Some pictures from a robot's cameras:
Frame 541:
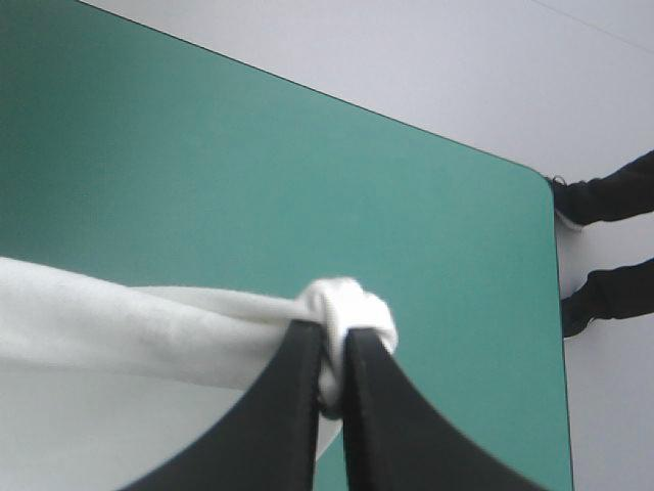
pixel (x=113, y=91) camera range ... 452 mm.
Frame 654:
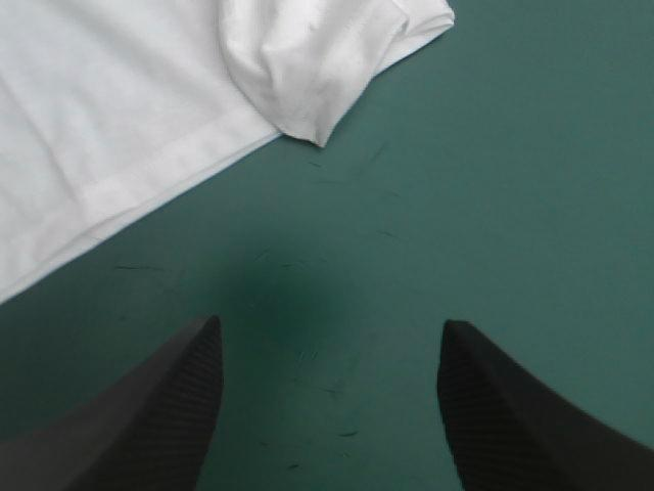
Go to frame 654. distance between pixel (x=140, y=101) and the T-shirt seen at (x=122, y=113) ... 11 mm.
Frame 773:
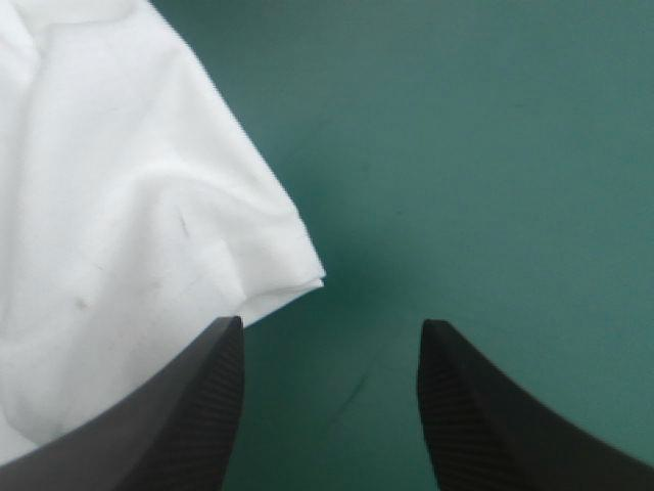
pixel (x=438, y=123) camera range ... 187 mm.
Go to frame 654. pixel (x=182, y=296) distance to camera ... 258 mm.
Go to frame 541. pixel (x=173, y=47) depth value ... 494 mm.
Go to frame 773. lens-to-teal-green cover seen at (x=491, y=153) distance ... 190 mm.
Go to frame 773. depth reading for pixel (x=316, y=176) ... 185 mm.
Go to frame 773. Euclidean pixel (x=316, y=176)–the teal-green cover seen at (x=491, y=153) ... 66 mm.
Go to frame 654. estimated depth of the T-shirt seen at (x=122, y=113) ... 259 mm.
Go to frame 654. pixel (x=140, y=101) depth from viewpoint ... 261 mm.
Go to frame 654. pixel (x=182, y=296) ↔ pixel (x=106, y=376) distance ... 53 mm.
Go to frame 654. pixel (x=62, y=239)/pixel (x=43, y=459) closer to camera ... Pixel (x=43, y=459).
